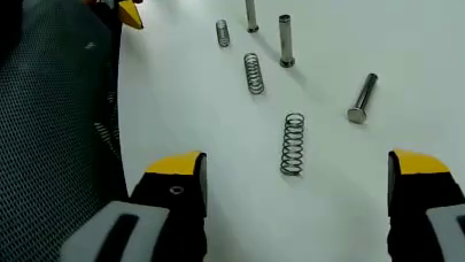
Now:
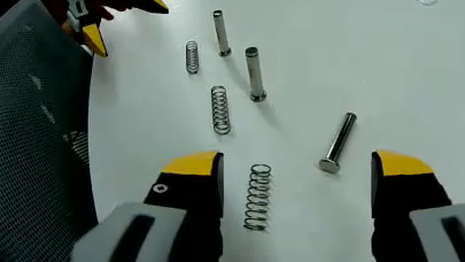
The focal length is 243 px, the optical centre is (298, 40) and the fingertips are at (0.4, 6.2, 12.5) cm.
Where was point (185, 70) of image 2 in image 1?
[216, 44]
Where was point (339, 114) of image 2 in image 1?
[363, 75]
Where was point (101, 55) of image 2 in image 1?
[136, 28]
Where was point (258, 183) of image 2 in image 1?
[294, 129]
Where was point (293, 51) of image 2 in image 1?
[316, 28]
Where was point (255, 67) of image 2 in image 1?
[287, 34]
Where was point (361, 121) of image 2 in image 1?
[382, 84]
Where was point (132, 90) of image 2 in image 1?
[163, 62]
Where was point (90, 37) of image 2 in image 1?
[126, 11]
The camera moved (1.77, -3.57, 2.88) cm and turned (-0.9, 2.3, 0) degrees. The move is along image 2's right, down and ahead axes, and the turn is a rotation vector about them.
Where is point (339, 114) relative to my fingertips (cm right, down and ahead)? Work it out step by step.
Match in image 1: (363, 75)
Lens distortion: small
Without the rotation = (363, 75) rotated by (0.9, -2.3, 0) degrees = (353, 71)
Parallax in y = 71 − 114 = -43 px
Pixels from centre = 71 − 40 = 31 px
Depth = (focal length × move down − pixels from centre × move ahead) / parallax = (243 × (-3.57) − 31 × 2.88) / (-43) = (-867.51 − 89.28) / (-43) = -956.79 / (-43) = 22.3 cm
Right of the camera ≈ 3.9 cm
Down from the camera ≈ 7.0 cm
From the fingertips = (right, down, depth) − fingertips = (3.9, 7.0, 22.3) − (0.4, 6.2, 12.5) = (3.5, 0.8, 9.8) cm
Between the fingers? no
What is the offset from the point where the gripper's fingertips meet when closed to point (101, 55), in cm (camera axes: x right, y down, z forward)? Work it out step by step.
Match in image 1: (136, 28)
Lens distortion: too large to triangulate
Estimated depth ≈ 20.3 cm
Right of the camera ≈ -21.7 cm
Down from the camera ≈ 1.6 cm
From the fingertips = (right, down, depth) − fingertips = (-21.7, 1.6, 20.3) − (0.4, 6.2, 12.5) = (-22.1, -4.6, 7.8) cm
Between the fingers? no
